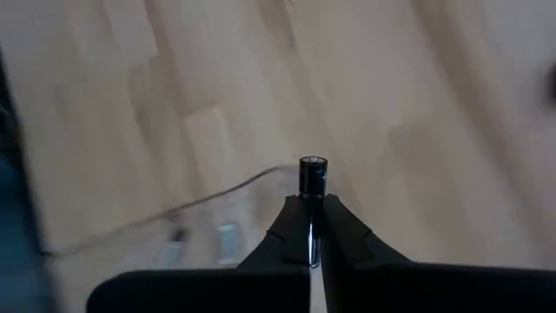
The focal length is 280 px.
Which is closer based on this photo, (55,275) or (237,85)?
(237,85)

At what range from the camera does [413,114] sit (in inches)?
9.98

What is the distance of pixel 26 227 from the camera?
0.320 metres

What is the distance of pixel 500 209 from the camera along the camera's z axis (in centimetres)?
23.7

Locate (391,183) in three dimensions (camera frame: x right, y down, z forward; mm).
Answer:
(99, 23, 253)

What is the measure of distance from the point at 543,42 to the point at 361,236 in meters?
0.288

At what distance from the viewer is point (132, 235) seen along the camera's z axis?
0.970 feet

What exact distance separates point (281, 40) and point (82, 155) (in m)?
0.251

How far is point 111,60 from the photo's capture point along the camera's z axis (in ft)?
1.027

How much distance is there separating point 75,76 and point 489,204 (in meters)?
0.441

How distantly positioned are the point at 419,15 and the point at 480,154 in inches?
5.37

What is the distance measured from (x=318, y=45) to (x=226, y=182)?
0.525ft

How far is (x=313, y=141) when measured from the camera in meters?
0.268

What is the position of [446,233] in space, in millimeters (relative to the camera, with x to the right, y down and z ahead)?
(143, 65, 243)

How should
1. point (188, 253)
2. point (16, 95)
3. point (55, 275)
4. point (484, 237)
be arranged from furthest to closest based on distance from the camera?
point (16, 95) > point (55, 275) > point (188, 253) > point (484, 237)

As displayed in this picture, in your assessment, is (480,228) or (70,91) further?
(70,91)

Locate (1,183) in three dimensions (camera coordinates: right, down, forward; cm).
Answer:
(-32.6, 3.0, 32.8)

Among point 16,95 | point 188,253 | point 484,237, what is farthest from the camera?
point 16,95

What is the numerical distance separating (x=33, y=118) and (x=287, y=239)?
394 mm

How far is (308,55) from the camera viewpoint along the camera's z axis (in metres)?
0.274

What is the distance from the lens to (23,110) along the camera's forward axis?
33.1cm

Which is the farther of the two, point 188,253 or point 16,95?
point 16,95

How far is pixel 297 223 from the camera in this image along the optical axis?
8.0 centimetres
